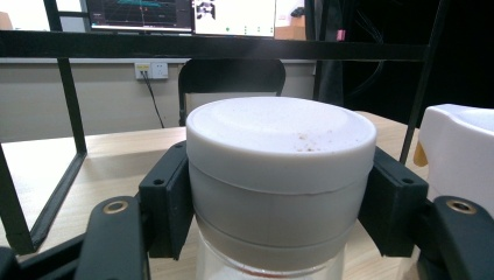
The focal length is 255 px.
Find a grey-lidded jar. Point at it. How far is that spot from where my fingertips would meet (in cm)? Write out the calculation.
Where the fingertips would meet: at (268, 157), depth ≈ 11.4 cm
Grey-lidded jar: at (280, 169), depth ≈ 6.0 cm
Ahead = object depth - fingertip depth = 6.0 - 11.4 = -5.4 cm
Right of the fingertips ≈ -0.2 cm
Down from the fingertips ≈ -0.1 cm
Distance = √(ahead² + right² + down²) = √((-5.4)² + (-0.2)² + (-0.1)²) = 5.4 cm
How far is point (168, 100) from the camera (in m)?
1.461
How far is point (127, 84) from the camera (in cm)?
133.8
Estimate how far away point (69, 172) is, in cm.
31.6
